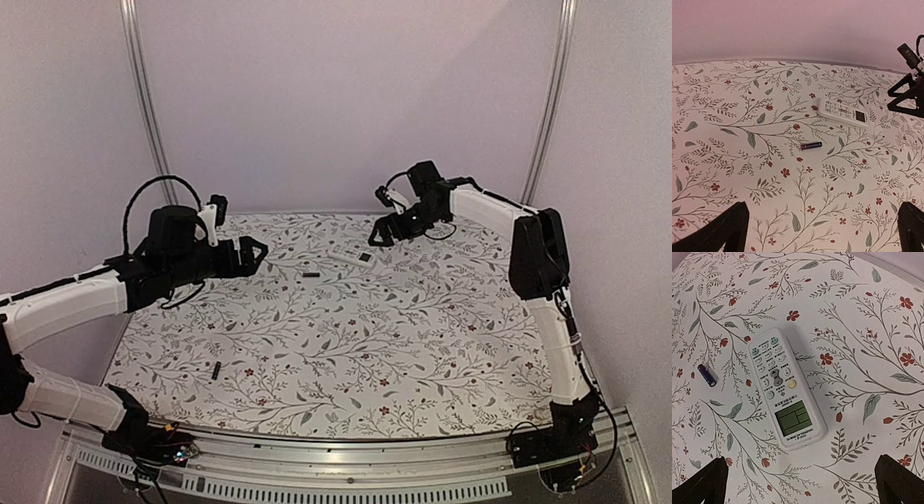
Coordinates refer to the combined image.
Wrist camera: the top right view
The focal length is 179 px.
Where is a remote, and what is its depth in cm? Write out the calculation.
Position in the image: (843, 111)
Edge pixels: (818, 105), (869, 121)
Size in pixels = √((869 − 818)² + (121 − 105)²) = 53 px
Actual size ≈ 13.0 cm
Depth = focal length × actual size / size in pixels = 179 × 13.0 / 53 = 43.9 cm
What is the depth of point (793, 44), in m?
0.491
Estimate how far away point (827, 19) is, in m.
0.451
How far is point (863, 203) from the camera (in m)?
0.321
